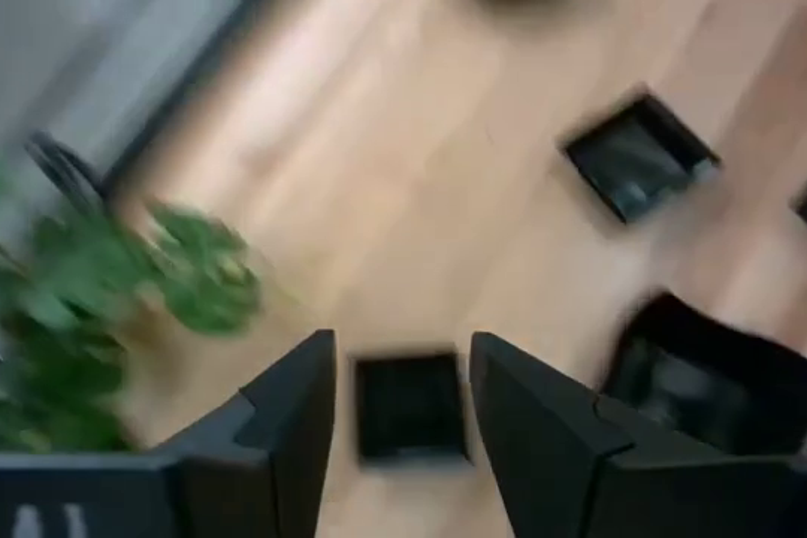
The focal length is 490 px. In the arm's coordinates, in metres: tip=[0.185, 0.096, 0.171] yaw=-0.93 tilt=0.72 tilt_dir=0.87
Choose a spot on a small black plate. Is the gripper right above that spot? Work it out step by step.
Small black plate: pixel (640, 157)
Where the gripper would land: (444, 412)
Error right in the picture ≈ 0.117 m
Error up in the picture ≈ 0.135 m
Picture right, in the arm's axes = (cos(yaw), sin(yaw)) = (cos(-0.93), sin(-0.93)) = (0.598, -0.802)
Picture up, in the arm's axes = (-sin(yaw), cos(yaw)) = (0.802, 0.598)
Move = error right · picture right + error up · picture up = 0.117 · (0.598, -0.802) + 0.135 · (0.802, 0.598) = (0.178, -0.013) m
Target = tip + move = (0.185, 0.096) + (0.178, -0.013) = (0.363, 0.083) m
Distance to move = √(0.178² + (-0.013)²) = 0.178 m
Lined up (within 0.02 m)? 0.178 ≥ 0.02, so no
